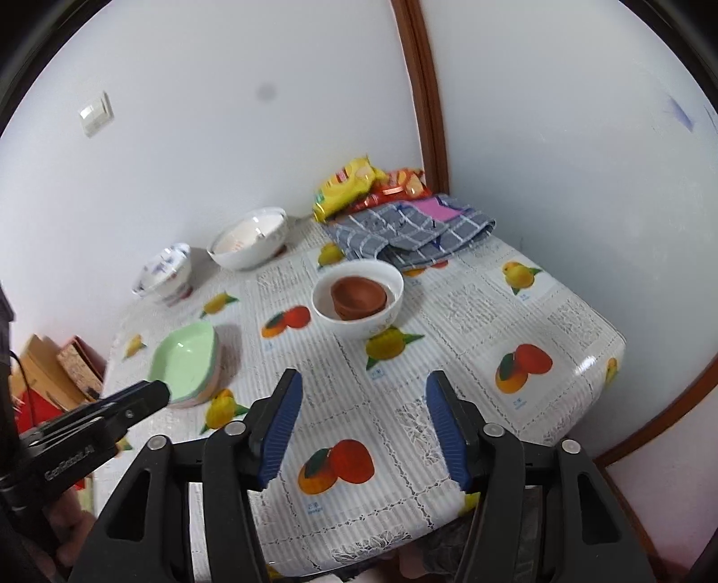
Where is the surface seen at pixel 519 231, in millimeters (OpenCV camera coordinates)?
(368, -178, 569)

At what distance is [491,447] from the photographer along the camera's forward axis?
0.07 meters

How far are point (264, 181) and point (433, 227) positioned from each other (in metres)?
0.43

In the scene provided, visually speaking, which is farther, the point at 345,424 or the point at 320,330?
the point at 320,330

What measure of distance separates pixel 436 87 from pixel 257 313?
2.307 ft

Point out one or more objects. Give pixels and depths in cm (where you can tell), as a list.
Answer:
- large white bowl [249,251]: 50.5 cm
- blue-patterned bowl [166,274]

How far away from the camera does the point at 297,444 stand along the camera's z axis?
0.28 metres

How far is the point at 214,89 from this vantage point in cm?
41.5

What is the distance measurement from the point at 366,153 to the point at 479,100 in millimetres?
331

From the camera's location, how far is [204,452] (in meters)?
0.06

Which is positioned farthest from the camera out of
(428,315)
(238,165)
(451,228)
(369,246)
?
(238,165)

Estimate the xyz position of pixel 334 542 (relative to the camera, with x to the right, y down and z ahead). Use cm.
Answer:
(-2.9, 23.1, 19.5)

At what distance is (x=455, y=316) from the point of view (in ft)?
1.21

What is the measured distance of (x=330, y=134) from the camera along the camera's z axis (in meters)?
0.60

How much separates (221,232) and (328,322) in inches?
17.83

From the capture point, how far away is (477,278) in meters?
0.41

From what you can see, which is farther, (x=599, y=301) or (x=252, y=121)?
(x=252, y=121)

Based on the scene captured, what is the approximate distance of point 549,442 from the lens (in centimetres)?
22.3
